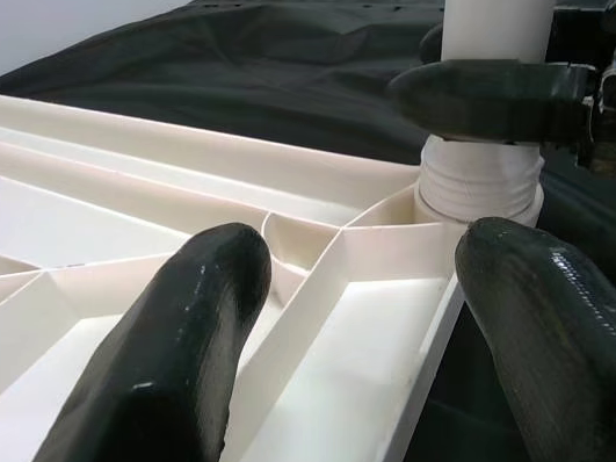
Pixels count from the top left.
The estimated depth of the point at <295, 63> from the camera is 38 cm.
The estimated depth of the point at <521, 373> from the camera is 7 cm.
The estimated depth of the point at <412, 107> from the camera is 16 cm.
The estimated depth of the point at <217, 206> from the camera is 22 cm.
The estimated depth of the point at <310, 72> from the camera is 37 cm.
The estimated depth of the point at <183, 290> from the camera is 7 cm.
